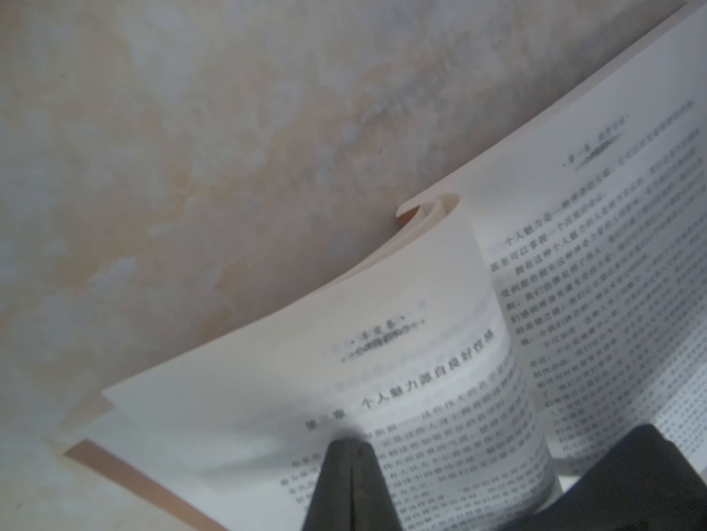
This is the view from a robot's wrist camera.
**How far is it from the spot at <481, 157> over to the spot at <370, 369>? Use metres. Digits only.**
0.081

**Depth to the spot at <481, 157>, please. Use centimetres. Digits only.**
11.2

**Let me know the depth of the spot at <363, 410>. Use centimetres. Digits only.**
9.3

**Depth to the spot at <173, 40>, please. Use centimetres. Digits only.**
8.2

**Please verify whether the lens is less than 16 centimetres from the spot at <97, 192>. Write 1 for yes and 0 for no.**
1

